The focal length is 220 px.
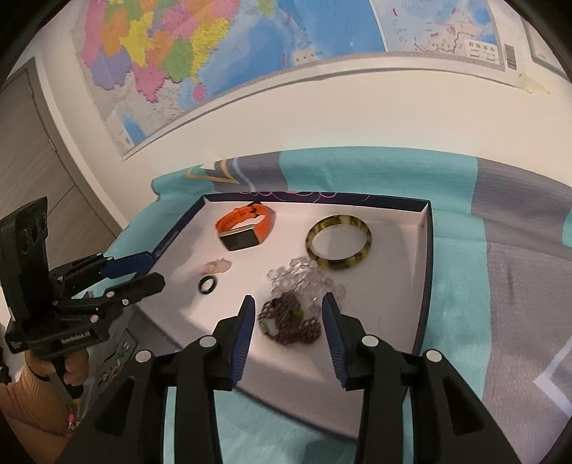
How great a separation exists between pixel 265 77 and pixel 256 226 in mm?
192

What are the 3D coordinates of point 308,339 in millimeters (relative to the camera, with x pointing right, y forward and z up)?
(15, 146, -66)

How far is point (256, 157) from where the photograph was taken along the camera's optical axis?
31.1 centimetres

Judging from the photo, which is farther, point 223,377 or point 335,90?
point 335,90

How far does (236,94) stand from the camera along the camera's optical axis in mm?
249

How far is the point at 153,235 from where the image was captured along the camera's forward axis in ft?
1.15

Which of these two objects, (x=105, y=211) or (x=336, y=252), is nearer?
(x=336, y=252)

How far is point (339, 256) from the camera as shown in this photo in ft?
0.62

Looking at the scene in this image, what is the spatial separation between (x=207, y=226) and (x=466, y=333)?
1.023ft

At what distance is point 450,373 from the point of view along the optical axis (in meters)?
0.05

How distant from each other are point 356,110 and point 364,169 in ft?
0.23

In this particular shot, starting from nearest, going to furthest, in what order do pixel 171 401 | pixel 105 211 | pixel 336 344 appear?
pixel 336 344, pixel 171 401, pixel 105 211

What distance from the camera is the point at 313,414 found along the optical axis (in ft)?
0.36

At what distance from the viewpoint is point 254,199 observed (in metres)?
0.26

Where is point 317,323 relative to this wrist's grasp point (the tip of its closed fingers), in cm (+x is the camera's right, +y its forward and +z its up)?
(2.0, 2.0, -1.8)

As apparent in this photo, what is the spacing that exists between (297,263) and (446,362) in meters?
0.15

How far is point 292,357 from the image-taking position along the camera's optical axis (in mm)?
143

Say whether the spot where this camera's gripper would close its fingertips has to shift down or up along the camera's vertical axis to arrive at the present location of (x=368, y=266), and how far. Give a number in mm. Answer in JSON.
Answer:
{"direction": "up", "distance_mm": 21}

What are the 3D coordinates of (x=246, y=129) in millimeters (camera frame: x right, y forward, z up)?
(-61, 291, 178)

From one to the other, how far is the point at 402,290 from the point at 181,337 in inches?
7.85

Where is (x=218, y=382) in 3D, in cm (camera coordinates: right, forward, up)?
(-2.4, 6.2, -4.6)

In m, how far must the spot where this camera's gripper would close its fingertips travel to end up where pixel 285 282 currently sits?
0.06

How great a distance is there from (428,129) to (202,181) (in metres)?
0.39

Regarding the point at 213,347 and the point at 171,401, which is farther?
the point at 171,401

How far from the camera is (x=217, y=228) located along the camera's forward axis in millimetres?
249

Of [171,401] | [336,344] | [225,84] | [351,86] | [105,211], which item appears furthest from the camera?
[105,211]

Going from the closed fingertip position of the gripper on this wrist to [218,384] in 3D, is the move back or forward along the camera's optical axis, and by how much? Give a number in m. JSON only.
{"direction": "back", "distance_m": 0.067}
